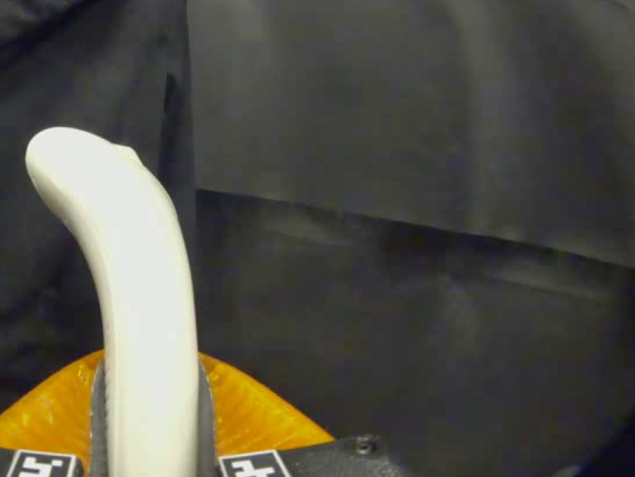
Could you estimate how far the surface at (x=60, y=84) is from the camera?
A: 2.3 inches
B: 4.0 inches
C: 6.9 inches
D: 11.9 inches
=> C
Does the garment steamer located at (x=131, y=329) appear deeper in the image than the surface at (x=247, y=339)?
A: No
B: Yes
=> A
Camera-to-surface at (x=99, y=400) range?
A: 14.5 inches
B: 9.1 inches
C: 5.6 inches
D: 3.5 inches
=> D
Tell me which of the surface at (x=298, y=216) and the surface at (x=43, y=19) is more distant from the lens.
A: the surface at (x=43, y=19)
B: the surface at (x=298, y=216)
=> B
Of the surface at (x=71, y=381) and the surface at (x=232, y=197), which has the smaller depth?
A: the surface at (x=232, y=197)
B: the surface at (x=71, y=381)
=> B
